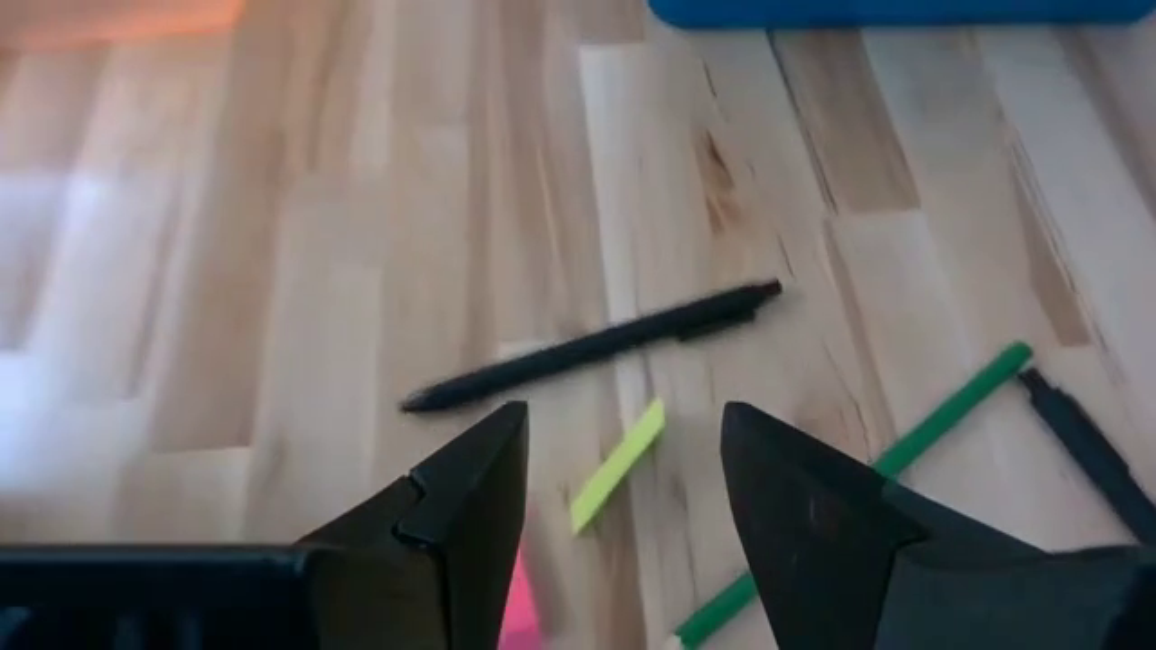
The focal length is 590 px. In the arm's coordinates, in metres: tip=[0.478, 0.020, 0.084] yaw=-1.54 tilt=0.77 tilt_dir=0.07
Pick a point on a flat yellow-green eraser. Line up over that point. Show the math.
Flat yellow-green eraser: pixel (618, 463)
Spot straight below the gripper: (625, 503)
Error right in the picture ≈ -0.002 m
Error up in the picture ≈ 0.009 m
Picture right, in the arm's axes = (cos(yaw), sin(yaw)) = (cos(-1.54), sin(-1.54)) = (0.031, -1.000)
Picture up, in the arm's axes = (-sin(yaw), cos(yaw)) = (1.000, 0.031)
Move = error right × picture right + error up × picture up = -0.002 × (0.031, -1.000) + 0.009 × (1.000, 0.031) = (0.009, 0.002) m
Target = tip + move = (0.478, 0.020) + (0.009, 0.002) = (0.487, 0.022) m
Distance to move = √(0.009² + 0.002²) = 0.009 m
Already lined up (within 0.02 m)? 0.009 < 0.02, so yes
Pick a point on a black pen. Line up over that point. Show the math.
Black pen: pixel (595, 343)
Spot straight below the gripper: (625, 503)
Error right in the picture ≈ -0.009 m
Error up in the picture ≈ 0.054 m
Picture right, in the arm's axes = (cos(yaw), sin(yaw)) = (cos(-1.54), sin(-1.54)) = (0.031, -1.000)
Picture up, in the arm's axes = (-sin(yaw), cos(yaw)) = (1.000, 0.031)
Move = error right × picture right + error up × picture up = -0.009 × (0.031, -1.000) + 0.054 × (1.000, 0.031) = (0.054, 0.011) m
Target = tip + move = (0.478, 0.020) + (0.054, 0.011) = (0.532, 0.031) m
Distance to move = √(0.054² + 0.011²) = 0.055 m
Already lined up (within 0.02 m)? 0.055 ≥ 0.02, so no
